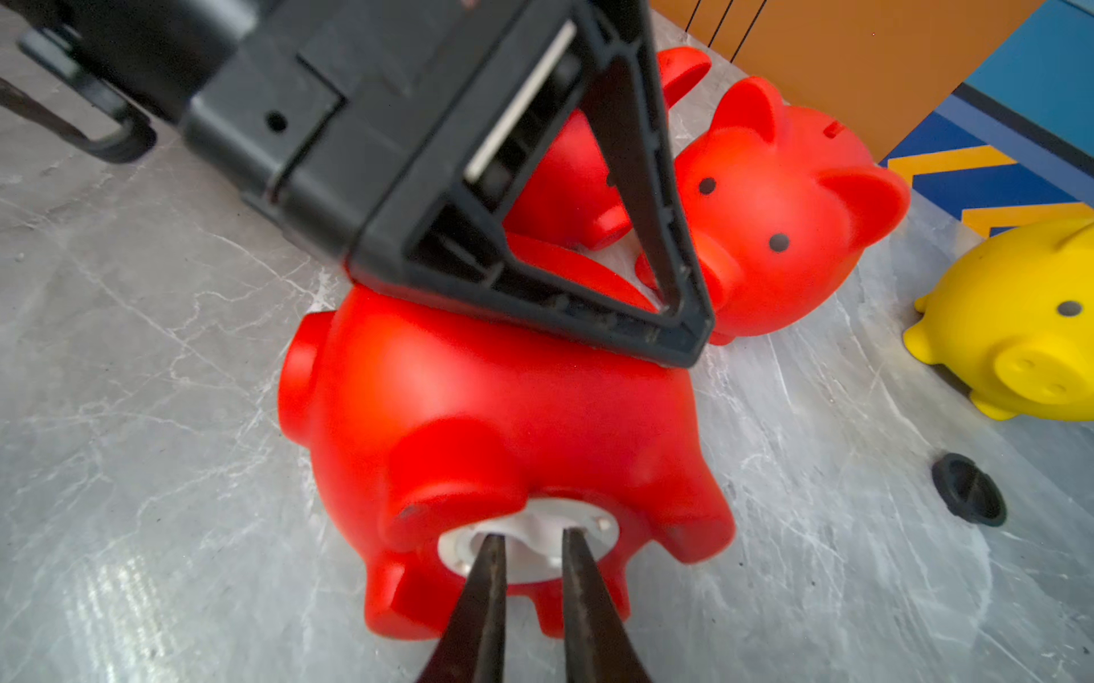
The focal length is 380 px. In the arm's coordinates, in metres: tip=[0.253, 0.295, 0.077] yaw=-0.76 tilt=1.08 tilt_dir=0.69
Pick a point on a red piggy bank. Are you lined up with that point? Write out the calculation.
Red piggy bank: at (788, 197)
Going straight down, the gripper lands at: (537, 552)
Gap right in the image ≈ 0.096 m
Gap up in the image ≈ 0.116 m
Image right, in the arm's axes = (cos(yaw), sin(yaw)) = (cos(-0.76), sin(-0.76)) = (0.725, -0.689)
Image up, in the arm's axes = (-sin(yaw), cos(yaw)) = (0.689, 0.725)
Move = gap right × image right + gap up × image up = 0.096 × (0.725, -0.689) + 0.116 × (0.689, 0.725) = (0.150, 0.018) m
New position = tip + move = (0.253, 0.295) + (0.150, 0.018) = (0.403, 0.313) m
Length of the move = √(0.150² + 0.018²) = 0.151 m
Lined up (within 0.02 m)? 0.151 ≥ 0.02, so no
